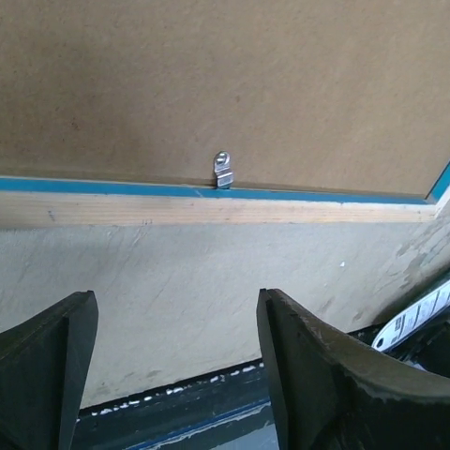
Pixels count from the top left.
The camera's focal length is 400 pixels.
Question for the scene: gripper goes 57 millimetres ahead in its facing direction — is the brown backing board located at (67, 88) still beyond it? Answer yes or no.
no
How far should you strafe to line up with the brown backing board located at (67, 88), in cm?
left: 3.5 centimetres
